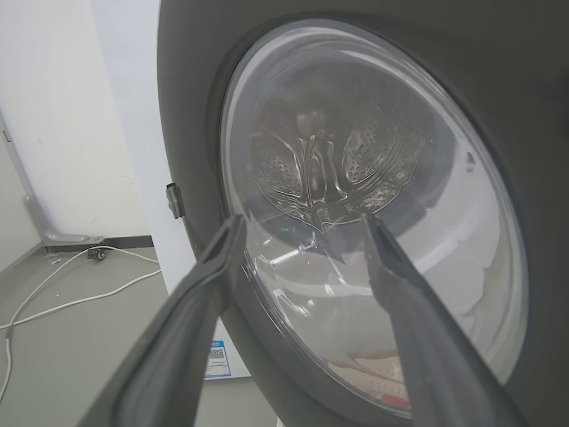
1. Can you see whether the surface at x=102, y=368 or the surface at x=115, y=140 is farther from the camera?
the surface at x=115, y=140
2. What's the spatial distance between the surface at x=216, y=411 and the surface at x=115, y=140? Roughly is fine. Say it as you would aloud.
eighty-three centimetres
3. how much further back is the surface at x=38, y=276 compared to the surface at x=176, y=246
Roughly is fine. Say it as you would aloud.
fifty-seven centimetres
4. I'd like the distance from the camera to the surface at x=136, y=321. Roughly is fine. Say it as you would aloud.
eighty-three centimetres
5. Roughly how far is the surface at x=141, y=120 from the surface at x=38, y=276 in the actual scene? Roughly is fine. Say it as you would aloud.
ninety-nine centimetres
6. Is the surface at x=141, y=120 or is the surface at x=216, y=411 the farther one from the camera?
the surface at x=216, y=411
